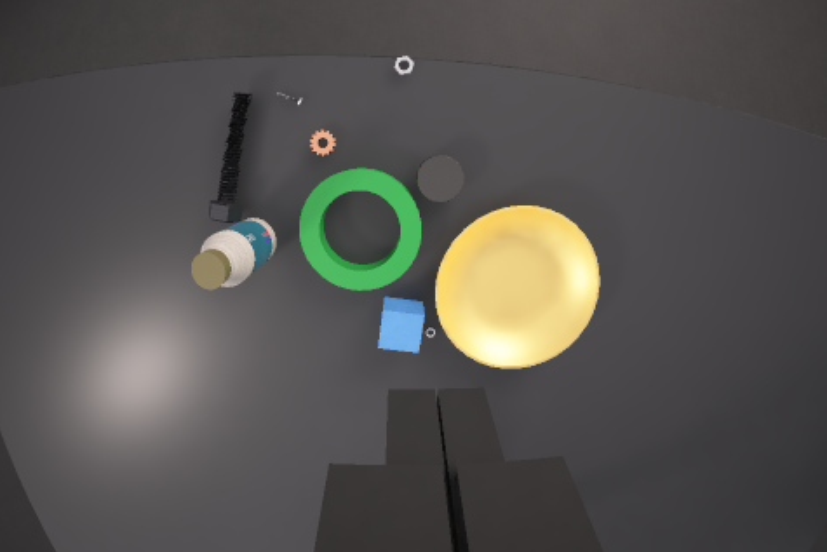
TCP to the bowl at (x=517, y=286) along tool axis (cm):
31.6
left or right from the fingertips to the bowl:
right
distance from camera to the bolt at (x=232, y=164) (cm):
40.1
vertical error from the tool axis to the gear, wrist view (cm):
up: 4.6
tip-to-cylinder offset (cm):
right: 2.7 / up: 1.4 / forward: 30.7
